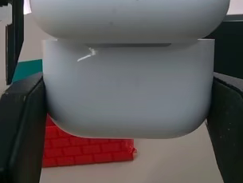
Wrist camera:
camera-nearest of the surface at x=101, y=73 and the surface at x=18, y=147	The surface at x=18, y=147.
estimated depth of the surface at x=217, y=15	7.4cm.
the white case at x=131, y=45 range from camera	8.3cm.
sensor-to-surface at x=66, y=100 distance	8.6cm.
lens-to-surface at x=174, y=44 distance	8.3cm.
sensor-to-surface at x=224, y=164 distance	8.6cm.
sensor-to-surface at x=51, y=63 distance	8.5cm.
